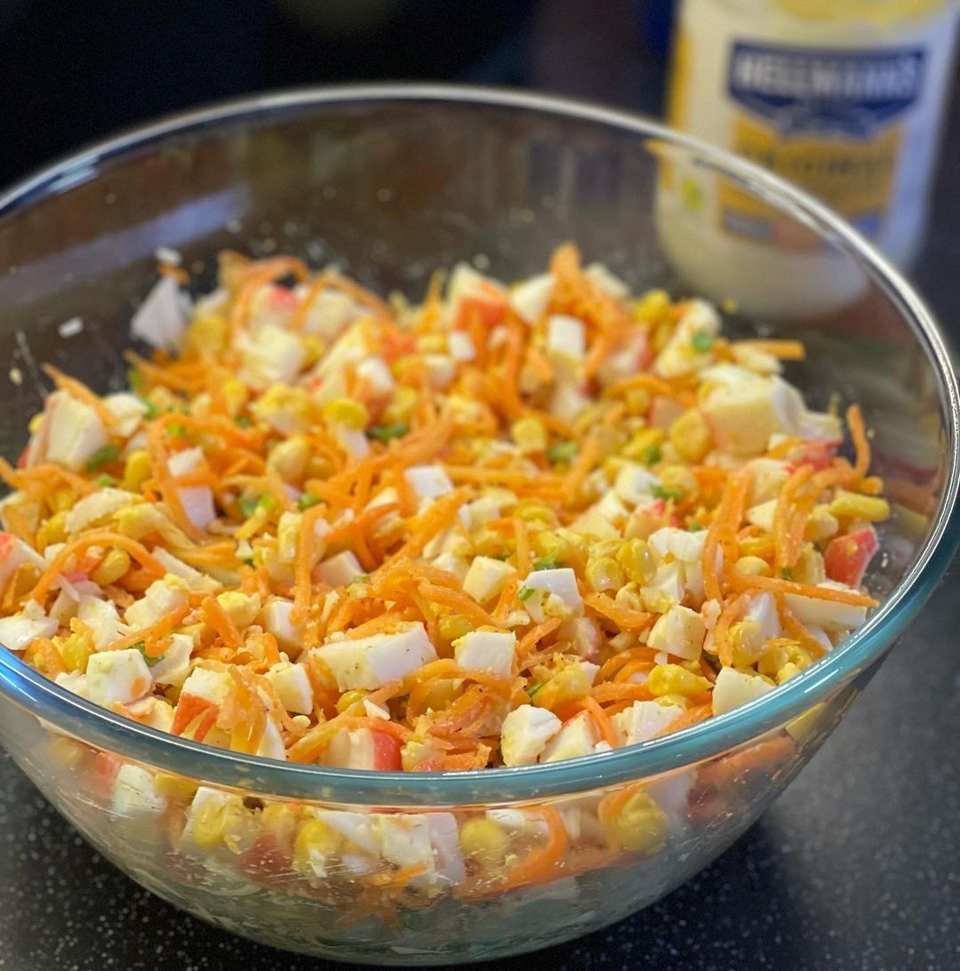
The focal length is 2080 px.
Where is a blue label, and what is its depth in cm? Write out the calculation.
Position in the image: (826, 86)
Endpoints: (727, 84), (919, 88)
Span in the image = √((919 − 727)² + (88 − 84)²) = 192 px
Actual span ≈ 5.6 cm
Depth = focal length × actual span / span in the image = 2080 × 5.6 / 192 = 60.7 cm
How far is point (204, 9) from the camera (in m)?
0.665
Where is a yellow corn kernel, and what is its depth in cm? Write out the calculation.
Position in the image: (860, 507)
Endpoints: (831, 502), (889, 512)
Span in the image = √((889 − 831)² + (512 − 502)²) = 59 px
Actual span ≈ 1.4 cm
Depth = focal length × actual span / span in the image = 2080 × 1.4 / 59 = 49.4 cm
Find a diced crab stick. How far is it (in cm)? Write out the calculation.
Position in the image: (377, 656)
Endpoints: (328, 667), (432, 645)
Span in the image = √((432 − 328)² + (667 − 645)²) = 106 px
Actual span ≈ 2.3 cm
Depth = focal length × actual span / span in the image = 2080 × 2.3 / 106 = 45.1 cm
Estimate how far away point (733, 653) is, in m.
0.458
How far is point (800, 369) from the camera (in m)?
0.555
